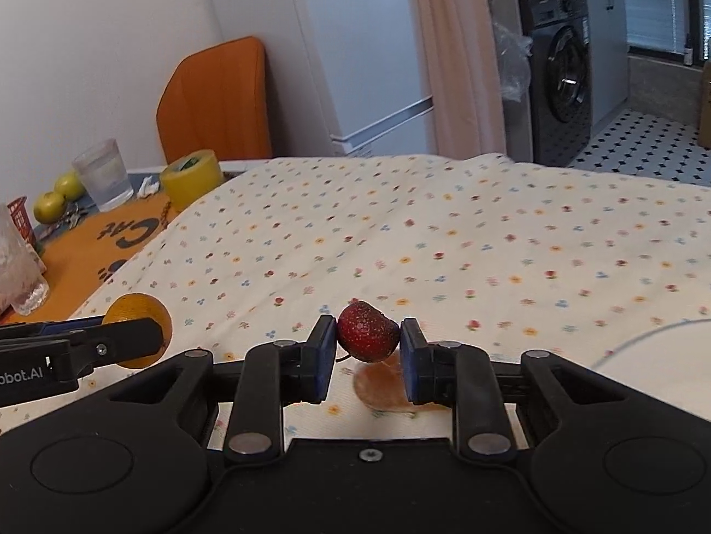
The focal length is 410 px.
Someone faces the lens and wants the small red fruit @ (366, 335). Starting from the larger orange @ (135, 305), which way should they reach, their left or right?

Left.

If the camera image is displayed rotated a half-turn, which side, right or left, would the larger orange @ (135, 305) be on relative to the small red fruit @ (366, 335)?

Right.

Suppose the white plate @ (703, 367) gets bumped rightward in the photo. Does that move it toward the centre?

No.

Mirror this picture across its vertical midline: is the white plate @ (703, 367) now right or left of centre?

Left.

